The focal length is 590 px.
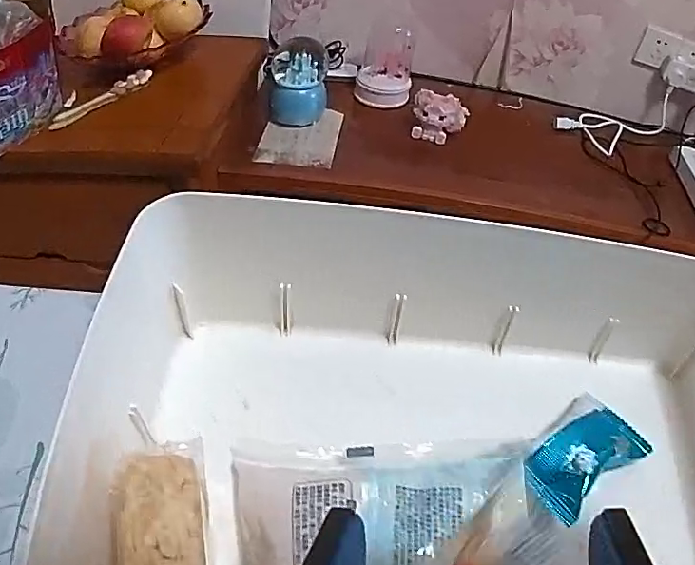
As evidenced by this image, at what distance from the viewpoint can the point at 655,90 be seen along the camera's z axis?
3.601ft

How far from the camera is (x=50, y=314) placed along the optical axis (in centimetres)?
32.5

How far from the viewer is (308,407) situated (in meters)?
0.289

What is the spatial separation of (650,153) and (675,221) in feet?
0.706

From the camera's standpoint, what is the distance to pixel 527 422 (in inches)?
11.38

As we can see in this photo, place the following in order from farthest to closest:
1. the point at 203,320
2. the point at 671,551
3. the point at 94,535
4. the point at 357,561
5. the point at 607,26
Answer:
the point at 607,26
the point at 203,320
the point at 671,551
the point at 94,535
the point at 357,561

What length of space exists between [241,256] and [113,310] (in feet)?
0.252

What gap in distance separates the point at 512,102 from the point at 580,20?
0.736 ft

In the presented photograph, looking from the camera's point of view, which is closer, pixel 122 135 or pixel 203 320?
pixel 203 320

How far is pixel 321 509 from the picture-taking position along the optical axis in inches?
8.55

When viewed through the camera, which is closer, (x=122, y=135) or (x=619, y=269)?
(x=619, y=269)

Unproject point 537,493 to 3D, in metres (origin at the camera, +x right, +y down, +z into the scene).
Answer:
(0.083, 0.093, 0.237)

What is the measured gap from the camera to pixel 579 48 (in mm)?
1068

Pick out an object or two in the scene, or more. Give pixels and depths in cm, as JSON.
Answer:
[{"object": "pale snack bar", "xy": [158, 561], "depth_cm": 17.7}, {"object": "fruit bowl", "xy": [130, 24], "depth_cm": 80.0}, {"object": "wooden sideboard", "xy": [503, 162], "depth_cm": 97.8}, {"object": "white bin", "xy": [207, 265], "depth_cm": 29.0}]

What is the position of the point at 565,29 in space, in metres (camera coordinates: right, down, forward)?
(0.404, -0.523, 1.044)

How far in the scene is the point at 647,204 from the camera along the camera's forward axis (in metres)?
0.952

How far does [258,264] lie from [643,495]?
0.231 m

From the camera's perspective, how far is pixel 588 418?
10.54 inches
